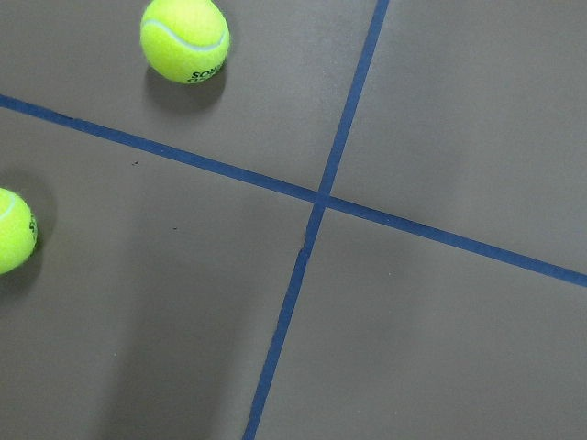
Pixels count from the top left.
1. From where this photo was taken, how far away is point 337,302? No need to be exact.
35cm
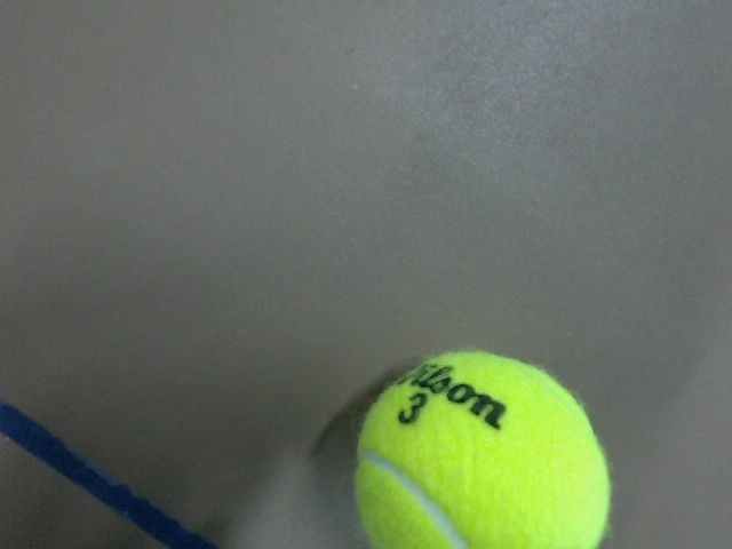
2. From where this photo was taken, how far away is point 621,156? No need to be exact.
18cm
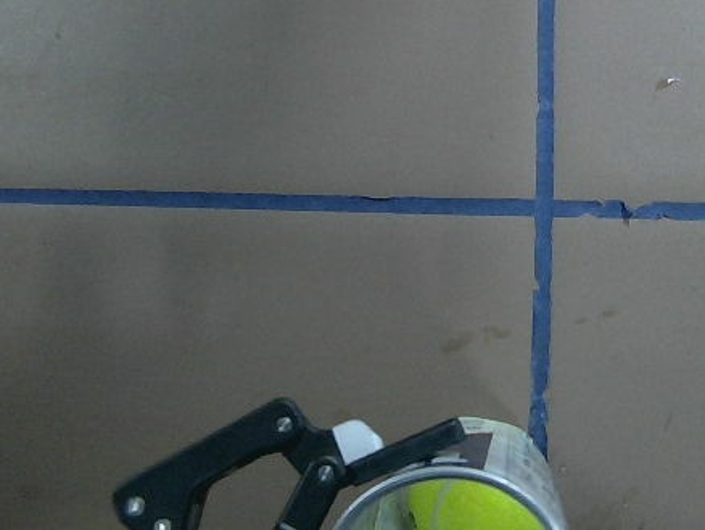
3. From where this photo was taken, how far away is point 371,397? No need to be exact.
42cm
